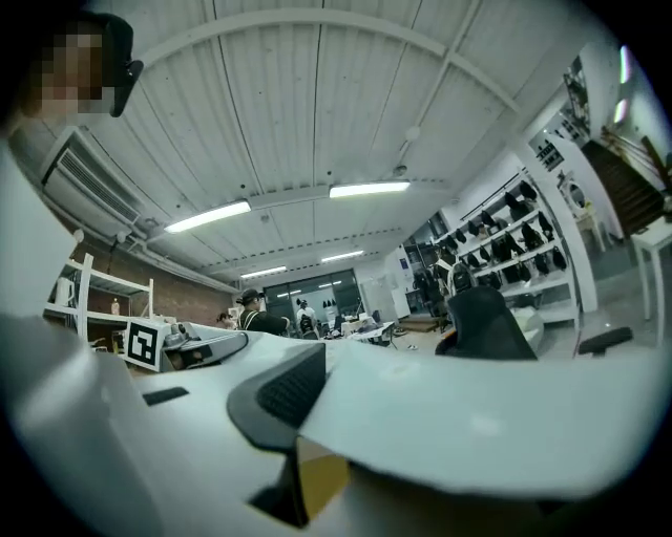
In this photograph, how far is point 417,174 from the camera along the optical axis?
2.317 m

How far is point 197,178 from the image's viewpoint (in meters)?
1.374

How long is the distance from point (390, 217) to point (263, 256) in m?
3.254

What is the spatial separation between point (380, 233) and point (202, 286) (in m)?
5.079

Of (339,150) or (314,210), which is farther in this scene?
(314,210)

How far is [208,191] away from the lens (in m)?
1.601

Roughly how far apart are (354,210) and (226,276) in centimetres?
401.7

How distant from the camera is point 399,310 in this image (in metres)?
4.700

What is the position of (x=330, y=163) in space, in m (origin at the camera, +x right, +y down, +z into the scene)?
(-0.061, -1.315, 1.819)

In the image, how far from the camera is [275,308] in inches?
174.14

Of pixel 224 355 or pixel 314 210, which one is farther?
pixel 314 210

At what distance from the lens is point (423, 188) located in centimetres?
247.2

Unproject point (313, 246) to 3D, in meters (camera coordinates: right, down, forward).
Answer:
(-0.552, -0.477, 4.004)

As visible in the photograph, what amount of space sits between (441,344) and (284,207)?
2.577 meters

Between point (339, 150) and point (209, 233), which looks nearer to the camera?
point (339, 150)

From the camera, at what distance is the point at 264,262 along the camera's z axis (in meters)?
3.940

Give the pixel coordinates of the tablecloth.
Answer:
(474, 420)

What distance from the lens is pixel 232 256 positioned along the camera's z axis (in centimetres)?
340.1
